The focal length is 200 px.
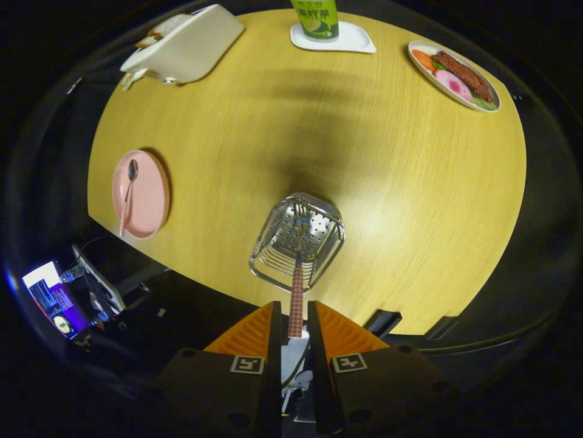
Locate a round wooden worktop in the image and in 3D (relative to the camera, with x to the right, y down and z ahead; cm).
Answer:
(375, 182), at (11.0, -5.6, 24.5)

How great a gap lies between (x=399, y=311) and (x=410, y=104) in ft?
1.283

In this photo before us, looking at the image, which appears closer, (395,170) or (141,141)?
(395,170)

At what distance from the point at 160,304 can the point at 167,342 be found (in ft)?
0.412

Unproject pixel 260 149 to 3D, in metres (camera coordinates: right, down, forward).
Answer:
(-0.045, -0.113, 0.266)

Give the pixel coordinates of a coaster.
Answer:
(351, 38)

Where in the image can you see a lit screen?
(51, 298)

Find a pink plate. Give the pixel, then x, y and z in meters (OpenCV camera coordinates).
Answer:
(141, 193), at (-0.317, -0.065, 0.332)

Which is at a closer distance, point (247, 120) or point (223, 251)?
point (247, 120)

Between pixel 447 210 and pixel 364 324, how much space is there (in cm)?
27.3

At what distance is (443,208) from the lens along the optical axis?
230 mm

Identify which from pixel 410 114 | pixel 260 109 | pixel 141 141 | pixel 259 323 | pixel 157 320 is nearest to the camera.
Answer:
pixel 259 323

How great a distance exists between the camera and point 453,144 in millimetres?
199

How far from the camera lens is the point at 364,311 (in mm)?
298

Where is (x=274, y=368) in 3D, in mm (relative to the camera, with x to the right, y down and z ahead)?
(-8, 73, 61)

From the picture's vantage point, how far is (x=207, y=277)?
34.7 cm

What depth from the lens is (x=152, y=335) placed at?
0.237m

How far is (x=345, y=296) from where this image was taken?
0.297 meters

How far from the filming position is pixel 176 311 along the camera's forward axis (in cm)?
32.5

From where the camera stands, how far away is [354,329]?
0.091 m

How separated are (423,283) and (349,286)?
0.434 ft
